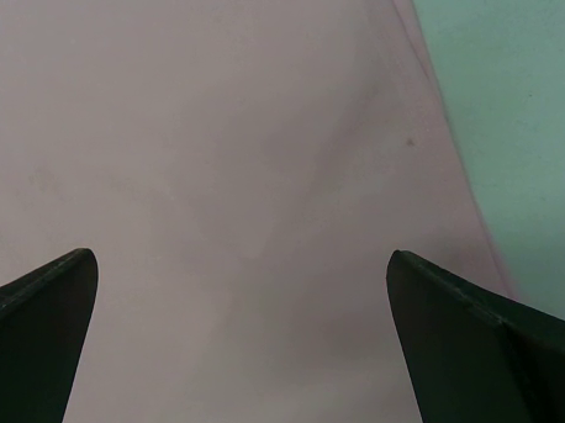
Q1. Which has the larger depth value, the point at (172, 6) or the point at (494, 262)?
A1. The point at (172, 6)

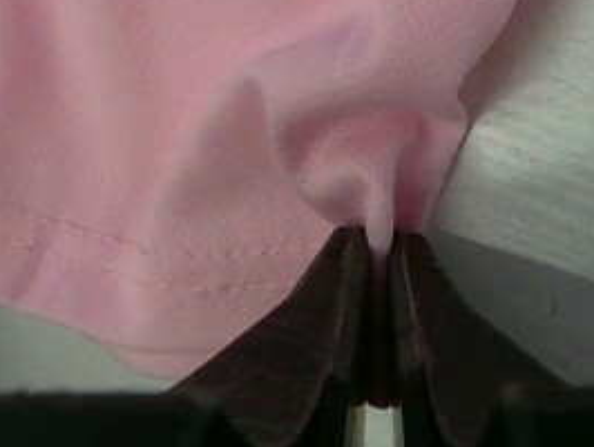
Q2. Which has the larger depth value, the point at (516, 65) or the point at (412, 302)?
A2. The point at (516, 65)

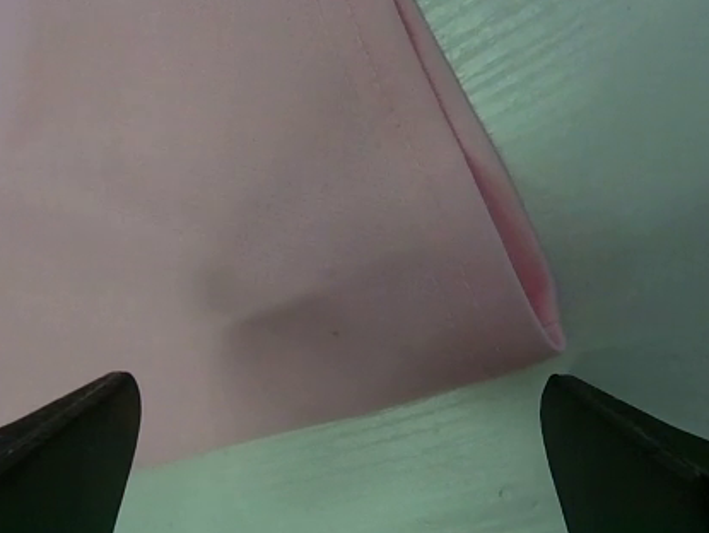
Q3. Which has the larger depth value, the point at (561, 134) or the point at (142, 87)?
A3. The point at (142, 87)

